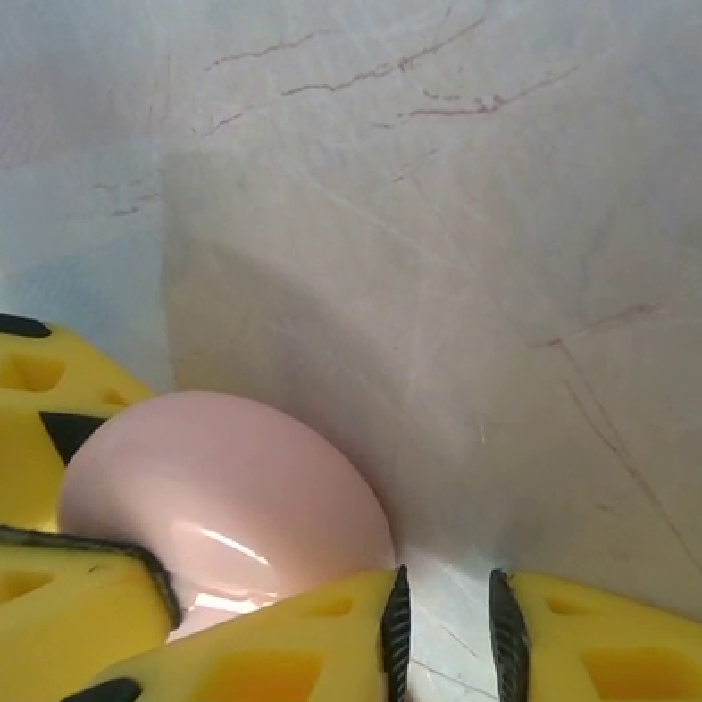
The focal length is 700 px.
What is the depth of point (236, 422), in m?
0.090
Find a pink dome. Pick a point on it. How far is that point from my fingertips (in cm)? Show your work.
Where the fingertips would meet: pixel (451, 603), depth ≈ 9.3 cm
Pink dome: pixel (215, 506), depth ≈ 8.5 cm
Ahead = object depth - fingertip depth = 8.5 - 9.3 = -0.8 cm
Right of the fingertips ≈ -2.9 cm
Down from the fingertips ≈ -1.5 cm
Distance = √(ahead² + right² + down²) = √((-0.8)² + (-2.9)² + (-1.5)²) = 3.4 cm
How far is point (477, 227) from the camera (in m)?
0.071
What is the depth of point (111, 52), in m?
0.100
